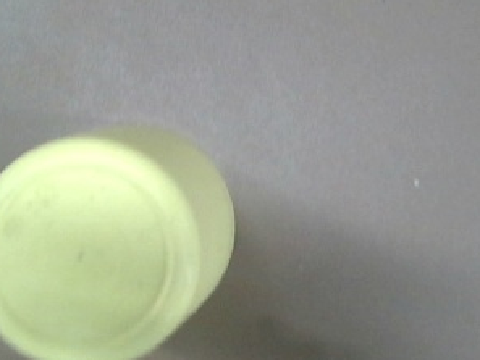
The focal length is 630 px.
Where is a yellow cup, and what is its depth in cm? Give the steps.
Pixel: (99, 249)
Edges: (16, 159), (182, 325)
Apparent size = √((182 - 16)² + (325 - 159)²) = 235 px
Real size ≈ 5.5 cm
Distance = focal length × real size / apparent size = 630 × 5.5 / 235 = 14.7 cm
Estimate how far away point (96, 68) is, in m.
0.228
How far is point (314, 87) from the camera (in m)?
0.228
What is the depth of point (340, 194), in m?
0.227
